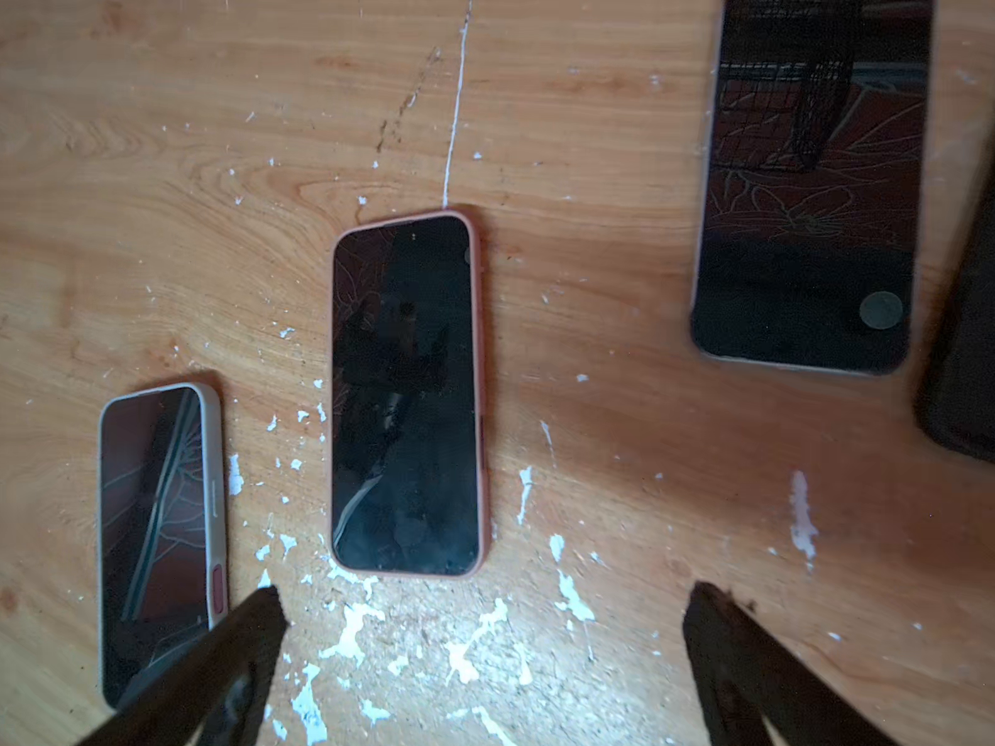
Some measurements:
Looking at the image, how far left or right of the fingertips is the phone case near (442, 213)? 1.7 cm left.
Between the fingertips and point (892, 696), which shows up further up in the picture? The fingertips.
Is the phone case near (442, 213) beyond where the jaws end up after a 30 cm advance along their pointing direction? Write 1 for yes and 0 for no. 0
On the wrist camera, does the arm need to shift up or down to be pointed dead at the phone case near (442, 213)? Up.
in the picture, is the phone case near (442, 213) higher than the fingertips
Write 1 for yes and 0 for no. 1.
